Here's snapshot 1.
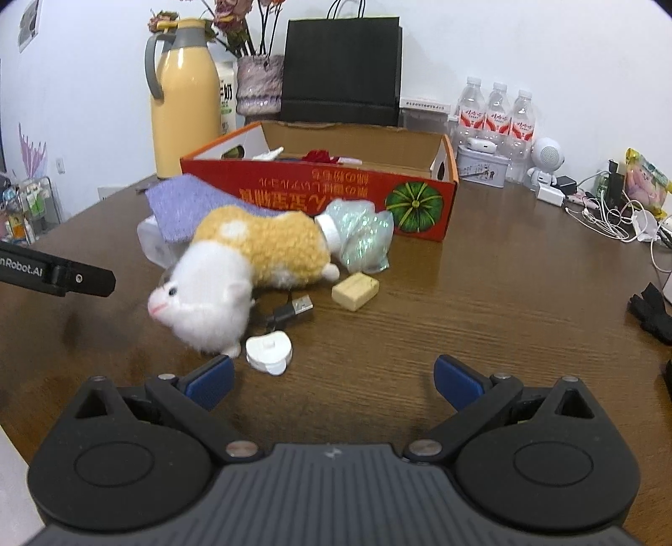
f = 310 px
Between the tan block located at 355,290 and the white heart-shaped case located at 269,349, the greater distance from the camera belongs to the tan block.
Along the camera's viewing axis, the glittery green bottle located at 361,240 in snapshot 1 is 0.238 metres out.
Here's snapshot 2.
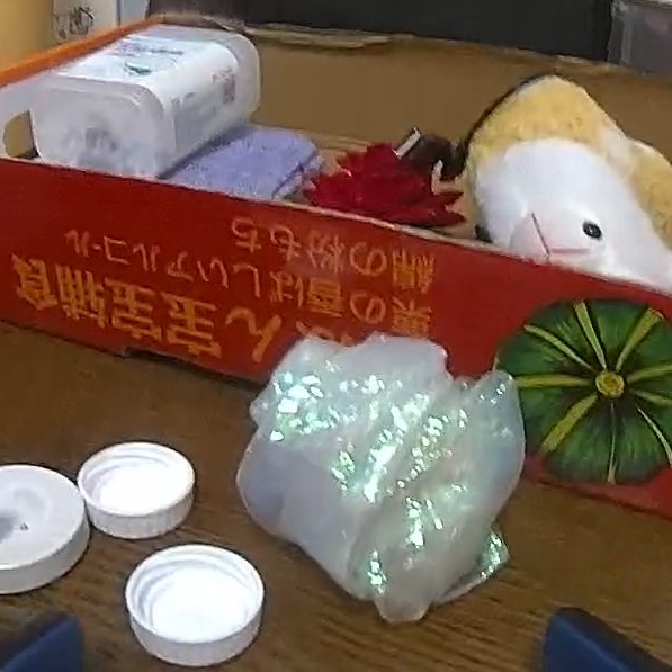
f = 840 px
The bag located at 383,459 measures 0.058 metres across.
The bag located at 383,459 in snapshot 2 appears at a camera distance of 0.167 metres.
